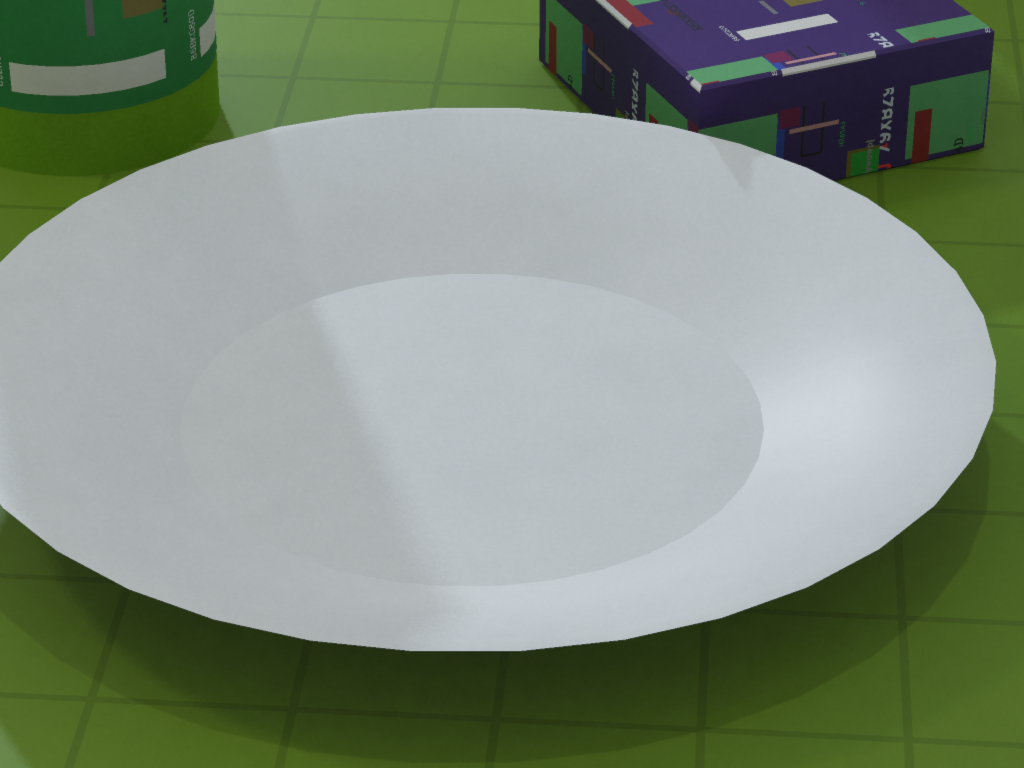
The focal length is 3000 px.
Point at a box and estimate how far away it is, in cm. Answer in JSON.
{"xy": [784, 74], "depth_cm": 62.7}
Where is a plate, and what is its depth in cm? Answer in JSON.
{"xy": [480, 379], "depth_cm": 57.1}
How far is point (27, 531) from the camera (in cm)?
53.5
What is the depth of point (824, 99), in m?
0.635
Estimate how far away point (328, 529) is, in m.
0.528
